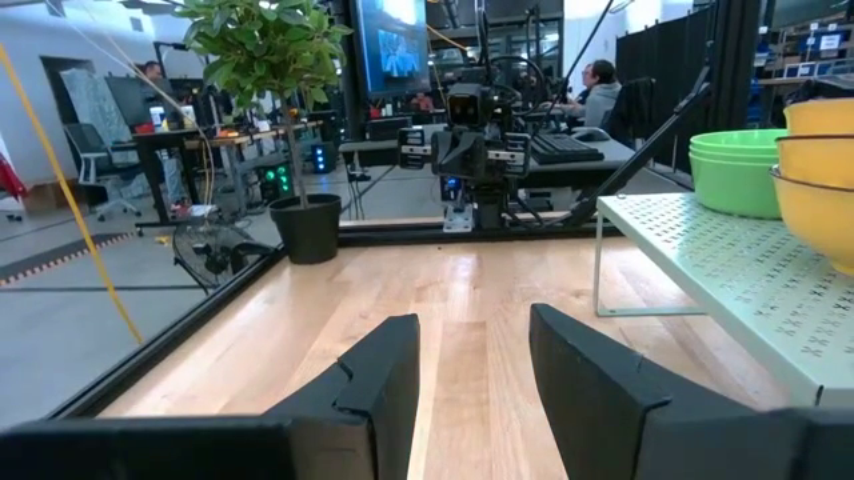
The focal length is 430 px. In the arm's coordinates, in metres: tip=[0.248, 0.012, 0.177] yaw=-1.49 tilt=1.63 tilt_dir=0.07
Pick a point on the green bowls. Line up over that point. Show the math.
Green bowls: at (734, 168)
Where the gripper would land: below the picture
Offset right in the picture: about 0.231 m
Offset up in the picture: about 0.243 m
Picture right, in the arm's axes = (cos(yaw), sin(yaw)) = (cos(-1.49), sin(-1.49)) = (0.081, -0.997)
Picture up, in the arm's axes = (-sin(yaw), cos(yaw)) = (0.997, 0.081)
Move = offset right * picture right + offset up * picture up = 0.231 * (0.081, -0.997) + 0.243 * (0.997, 0.081) = (0.261, -0.211) m
New position = tip + move = (0.248, 0.012) + (0.261, -0.211) = (0.509, -0.199) m
Length of the move = sqrt(0.261^2 + (-0.211)^2) = 0.336 m
Already lined up (within 0.02 m)? 0.336 >= 0.02, so no
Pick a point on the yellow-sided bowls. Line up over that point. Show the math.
Yellow-sided bowls: at (821, 159)
Where the gripper would land: below the picture
Offset right in the picture: about 0.190 m
Offset up in the picture: about 0.122 m
Picture right, in the arm's axes = (cos(yaw), sin(yaw)) = (cos(-1.49), sin(-1.49)) = (0.081, -0.997)
Picture up, in the arm's axes = (-sin(yaw), cos(yaw)) = (0.997, 0.081)
Move = offset right * picture right + offset up * picture up = 0.190 * (0.081, -0.997) + 0.122 * (0.997, 0.081) = (0.137, -0.180) m
New position = tip + move = (0.248, 0.012) + (0.137, -0.180) = (0.385, -0.168) m
Length of the move = sqrt(0.137^2 + (-0.180)^2) = 0.226 m
Already lined up (within 0.02 m)? 0.226 >= 0.02, so no
